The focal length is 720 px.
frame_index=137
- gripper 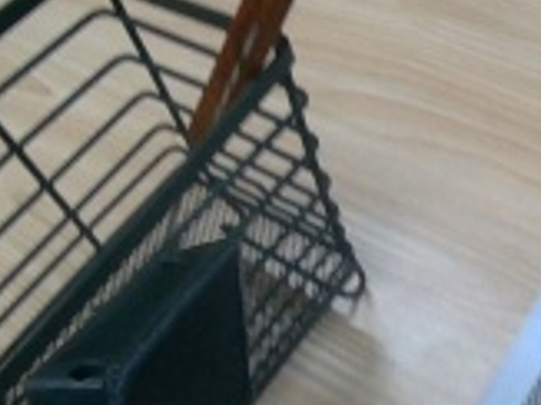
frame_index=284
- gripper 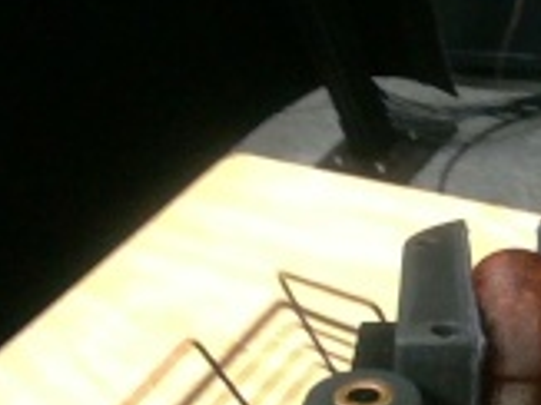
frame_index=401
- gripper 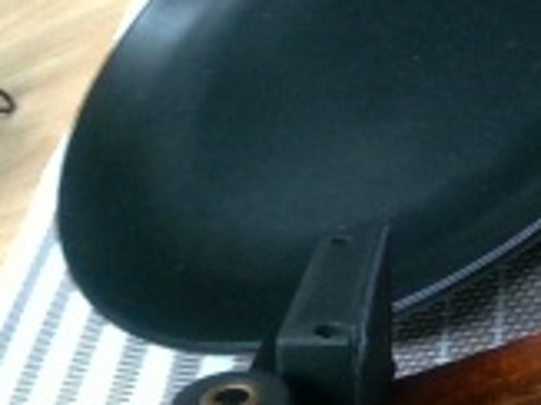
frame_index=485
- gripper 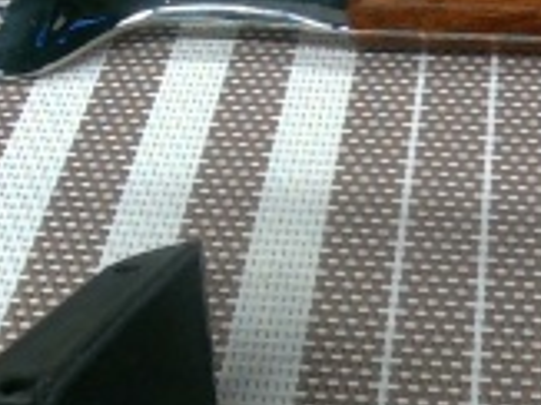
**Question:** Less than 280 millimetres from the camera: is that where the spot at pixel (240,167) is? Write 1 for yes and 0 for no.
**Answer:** 1

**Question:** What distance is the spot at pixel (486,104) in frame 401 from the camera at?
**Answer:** About 173 millimetres.

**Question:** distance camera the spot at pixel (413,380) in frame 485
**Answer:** About 99 millimetres.

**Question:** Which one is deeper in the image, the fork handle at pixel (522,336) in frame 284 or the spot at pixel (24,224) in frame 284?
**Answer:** The spot at pixel (24,224) in frame 284.

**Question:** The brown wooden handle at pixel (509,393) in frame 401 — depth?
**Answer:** About 82 millimetres.

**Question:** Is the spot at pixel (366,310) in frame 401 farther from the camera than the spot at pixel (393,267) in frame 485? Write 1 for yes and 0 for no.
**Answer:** 0

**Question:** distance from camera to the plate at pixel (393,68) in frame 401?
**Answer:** About 204 millimetres.

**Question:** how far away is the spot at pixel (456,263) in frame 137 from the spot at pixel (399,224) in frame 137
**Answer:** About 31 millimetres.

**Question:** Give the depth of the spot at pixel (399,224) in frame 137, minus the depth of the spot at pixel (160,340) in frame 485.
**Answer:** 214 millimetres.

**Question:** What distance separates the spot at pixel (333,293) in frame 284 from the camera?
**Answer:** About 546 millimetres.

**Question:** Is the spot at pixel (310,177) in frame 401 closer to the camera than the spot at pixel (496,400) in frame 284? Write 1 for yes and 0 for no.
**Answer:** 0

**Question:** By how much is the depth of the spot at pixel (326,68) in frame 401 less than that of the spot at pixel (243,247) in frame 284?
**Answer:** 420 millimetres.

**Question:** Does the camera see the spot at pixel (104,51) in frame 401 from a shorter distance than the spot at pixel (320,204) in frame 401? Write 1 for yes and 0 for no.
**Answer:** 0

